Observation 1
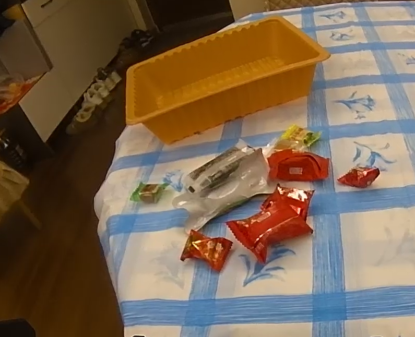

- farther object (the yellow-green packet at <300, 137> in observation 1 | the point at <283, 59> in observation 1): The point at <283, 59> in observation 1.
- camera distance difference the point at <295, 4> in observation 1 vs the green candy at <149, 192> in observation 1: 90.2 centimeters.
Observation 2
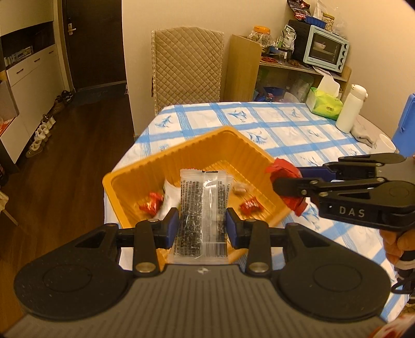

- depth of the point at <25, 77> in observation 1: 231.9 centimeters.
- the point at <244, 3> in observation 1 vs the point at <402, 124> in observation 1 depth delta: 120.0 centimeters.
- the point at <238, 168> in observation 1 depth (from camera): 42.8 centimeters.
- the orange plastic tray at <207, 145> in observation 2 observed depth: 37.5 centimeters.
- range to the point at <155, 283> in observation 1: 36.9 centimeters.
